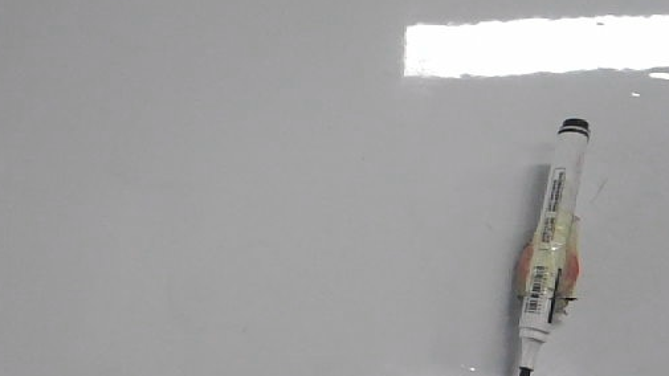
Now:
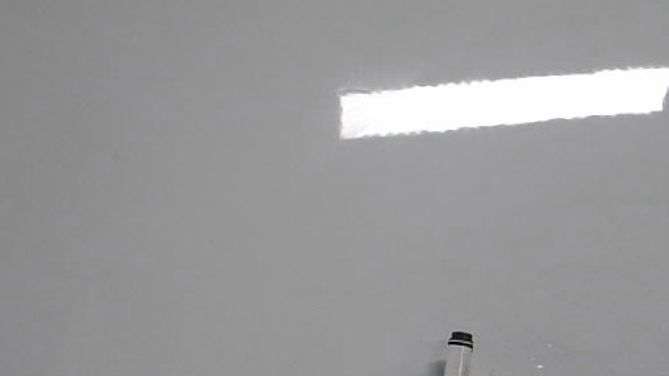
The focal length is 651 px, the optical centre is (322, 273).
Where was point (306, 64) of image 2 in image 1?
out of view
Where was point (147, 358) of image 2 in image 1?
[202, 138]
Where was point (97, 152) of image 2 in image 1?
out of view
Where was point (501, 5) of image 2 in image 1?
out of view
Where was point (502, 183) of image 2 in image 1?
out of view
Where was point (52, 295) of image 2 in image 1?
[100, 66]
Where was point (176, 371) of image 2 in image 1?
[234, 155]
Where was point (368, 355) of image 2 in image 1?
[457, 152]
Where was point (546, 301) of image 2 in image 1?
out of view
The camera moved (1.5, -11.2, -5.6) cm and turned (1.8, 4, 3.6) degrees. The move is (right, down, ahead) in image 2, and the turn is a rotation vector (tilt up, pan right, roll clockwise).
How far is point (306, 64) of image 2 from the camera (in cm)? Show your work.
Match in image 1: out of view, so can't triangulate
Estimated depth: about 47.3 cm
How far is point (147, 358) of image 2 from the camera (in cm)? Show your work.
Match in image 1: (202, 138)
Lens distortion: small
Without the rotation = (202, 138) rotated by (-1.8, -4, -3.6) degrees = (147, 167)
Parallax in y = 167 - 358 = -191 px
Pixels from centre = 167 - 273 = -106 px
Depth = (focal length * move down - pixels from centre * move ahead) / parallax = (651 * (-11.2) - (-106) * (-5.6)) / (-191) = (-7291.2 - 593.6) / (-191) = -7884.8 / (-191) = 41.3 cm
